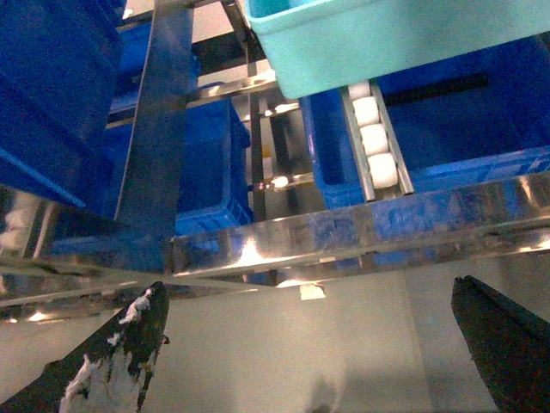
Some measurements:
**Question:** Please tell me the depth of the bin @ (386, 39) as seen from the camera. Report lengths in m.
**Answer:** 0.290 metres

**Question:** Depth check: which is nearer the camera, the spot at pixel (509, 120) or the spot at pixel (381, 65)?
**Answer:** The spot at pixel (381, 65)

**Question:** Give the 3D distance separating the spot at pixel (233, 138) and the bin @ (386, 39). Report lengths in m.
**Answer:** 0.534 metres

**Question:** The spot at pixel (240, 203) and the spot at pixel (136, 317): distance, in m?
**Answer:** 0.647 metres

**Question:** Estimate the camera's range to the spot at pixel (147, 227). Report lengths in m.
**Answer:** 0.311 metres

